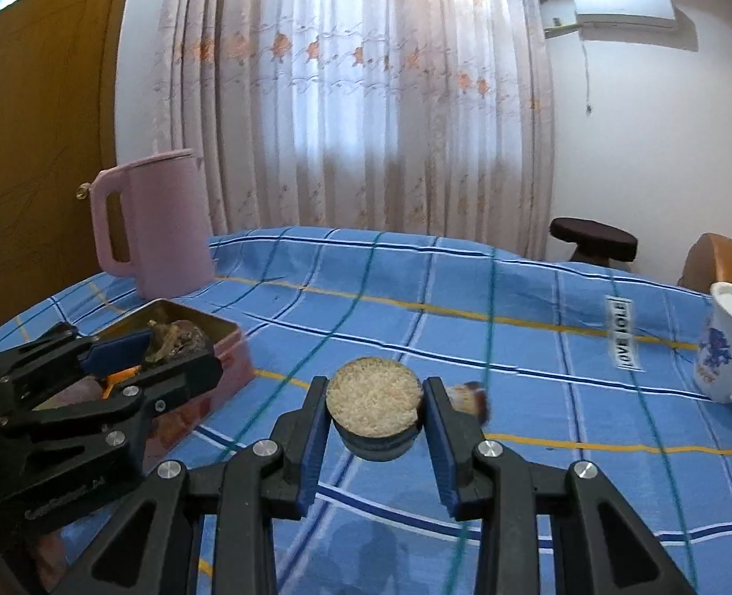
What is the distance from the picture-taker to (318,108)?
1.064 meters

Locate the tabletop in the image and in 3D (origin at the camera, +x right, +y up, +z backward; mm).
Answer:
(529,360), at (148, -57, -266)

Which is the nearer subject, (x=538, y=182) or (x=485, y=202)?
(x=485, y=202)

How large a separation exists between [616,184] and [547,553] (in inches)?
97.90

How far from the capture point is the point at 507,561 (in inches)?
1.53

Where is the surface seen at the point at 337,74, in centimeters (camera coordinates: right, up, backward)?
(-11.9, 88.2, -106.4)

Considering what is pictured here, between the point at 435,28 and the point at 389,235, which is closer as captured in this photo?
the point at 389,235

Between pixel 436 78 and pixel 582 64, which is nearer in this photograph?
pixel 436 78

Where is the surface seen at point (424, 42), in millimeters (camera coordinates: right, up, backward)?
(258, 1162, -1131)

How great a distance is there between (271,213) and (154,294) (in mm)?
761

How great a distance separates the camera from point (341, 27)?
974mm

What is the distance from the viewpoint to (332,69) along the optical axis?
1053 millimetres

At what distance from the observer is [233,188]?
3.268 ft

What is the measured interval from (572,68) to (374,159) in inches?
73.75

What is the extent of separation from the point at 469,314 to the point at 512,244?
1.885 metres

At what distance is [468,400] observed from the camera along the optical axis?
0.192 metres

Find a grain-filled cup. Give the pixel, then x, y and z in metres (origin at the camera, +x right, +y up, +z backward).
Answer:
(374, 408), at (0.003, -0.037, -0.104)

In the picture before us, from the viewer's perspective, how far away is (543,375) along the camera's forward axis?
0.246 m

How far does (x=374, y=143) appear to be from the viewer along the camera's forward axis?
124.6 cm
